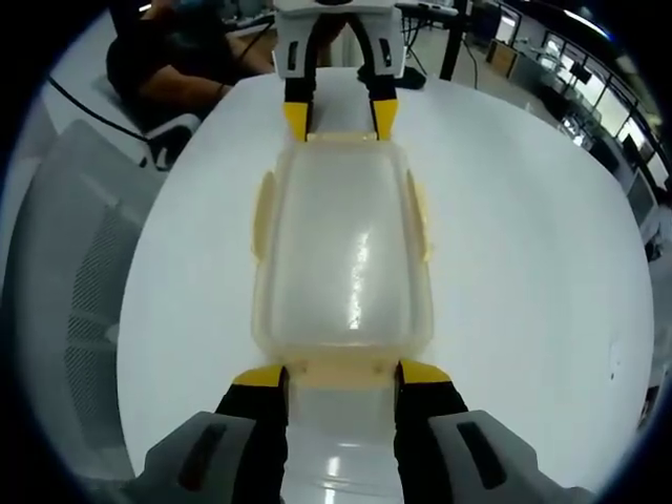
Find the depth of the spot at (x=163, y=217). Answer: approximately 168 mm
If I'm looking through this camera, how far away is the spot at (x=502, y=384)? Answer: approximately 108 mm
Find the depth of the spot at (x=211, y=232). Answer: approximately 158 mm
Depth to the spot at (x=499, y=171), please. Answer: approximately 180 mm
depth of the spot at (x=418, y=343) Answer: approximately 117 mm
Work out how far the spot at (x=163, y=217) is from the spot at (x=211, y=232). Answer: approximately 77 mm
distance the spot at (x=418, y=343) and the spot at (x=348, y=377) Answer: approximately 45 mm
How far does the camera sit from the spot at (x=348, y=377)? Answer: approximately 105 mm
